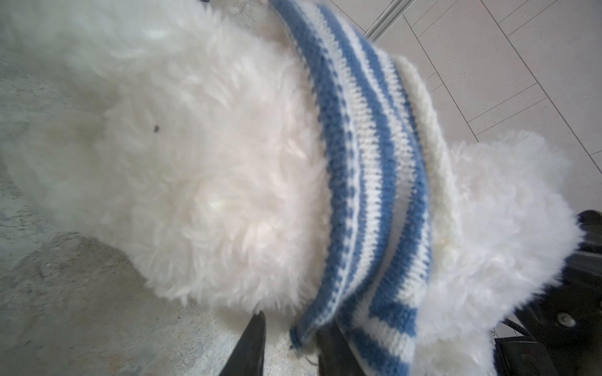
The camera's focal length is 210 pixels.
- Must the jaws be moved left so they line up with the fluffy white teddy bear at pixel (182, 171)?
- Yes.
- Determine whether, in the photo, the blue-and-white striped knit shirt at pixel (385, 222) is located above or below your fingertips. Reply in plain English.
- In the photo, the blue-and-white striped knit shirt at pixel (385, 222) is above the fingertips.
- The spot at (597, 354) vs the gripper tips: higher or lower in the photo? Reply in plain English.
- In the photo, the spot at (597, 354) appears lower than the gripper tips.
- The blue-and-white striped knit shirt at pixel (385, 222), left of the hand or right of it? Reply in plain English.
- To bring the tool in line with the blue-and-white striped knit shirt at pixel (385, 222), nudge it right.
